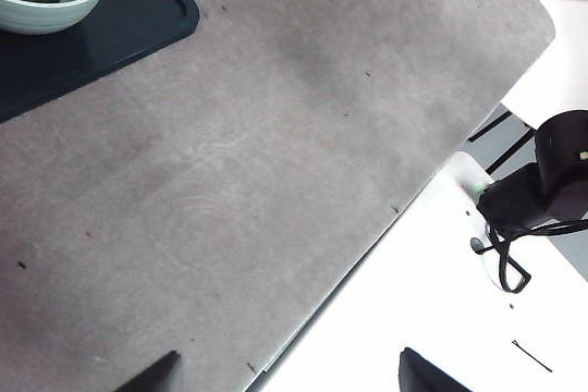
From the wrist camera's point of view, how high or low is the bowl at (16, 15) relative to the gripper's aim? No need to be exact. Shift 98mm up to line up.
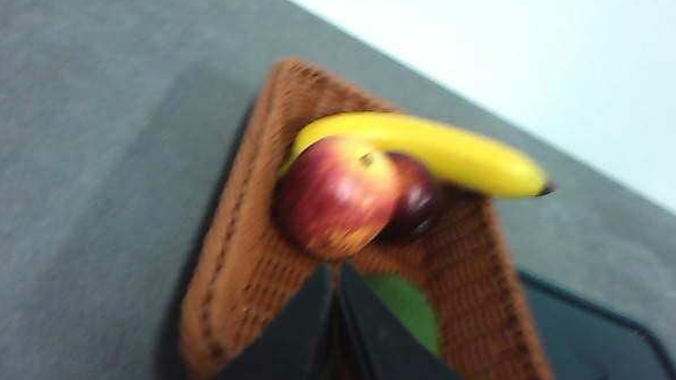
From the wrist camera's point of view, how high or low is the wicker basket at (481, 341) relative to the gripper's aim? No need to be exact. Shift 143mm down to line up.
